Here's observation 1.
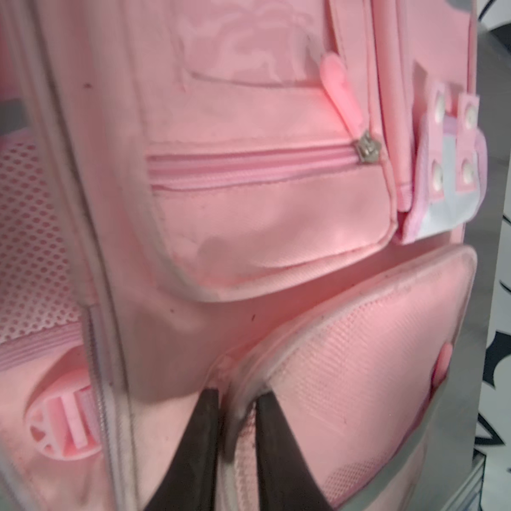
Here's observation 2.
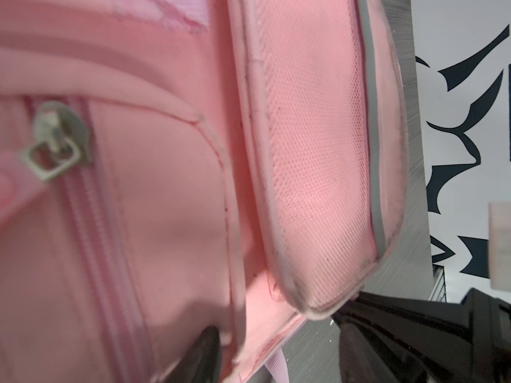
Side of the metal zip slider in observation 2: left.
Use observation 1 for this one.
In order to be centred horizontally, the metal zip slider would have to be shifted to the left.
